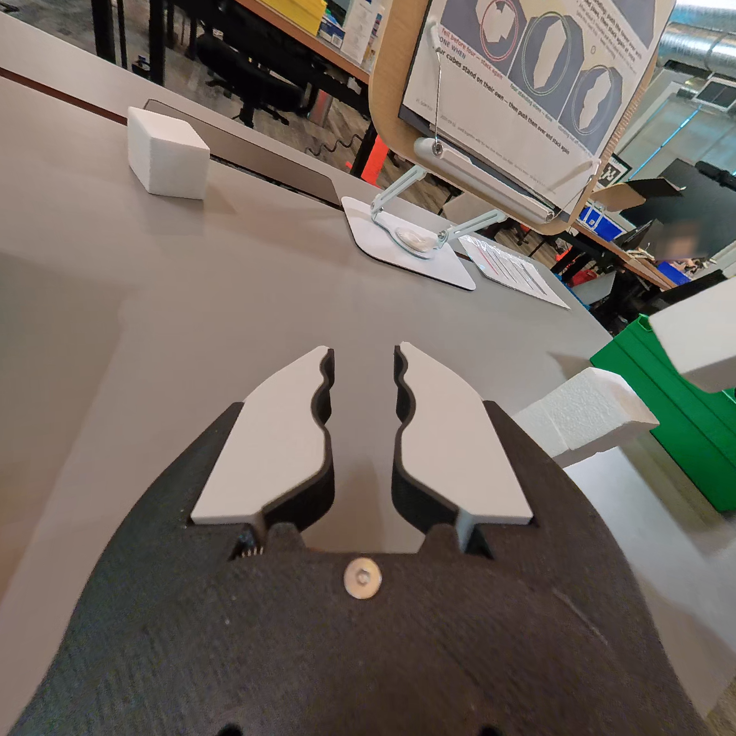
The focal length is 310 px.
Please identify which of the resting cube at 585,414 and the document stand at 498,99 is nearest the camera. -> The resting cube.
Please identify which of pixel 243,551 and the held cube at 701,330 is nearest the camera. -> Pixel 243,551.
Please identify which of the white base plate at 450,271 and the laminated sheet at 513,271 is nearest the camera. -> The white base plate.
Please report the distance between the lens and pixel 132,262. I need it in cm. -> 22.6 cm.
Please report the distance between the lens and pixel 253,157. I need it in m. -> 0.439 m.
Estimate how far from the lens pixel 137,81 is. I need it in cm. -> 41.3 cm.
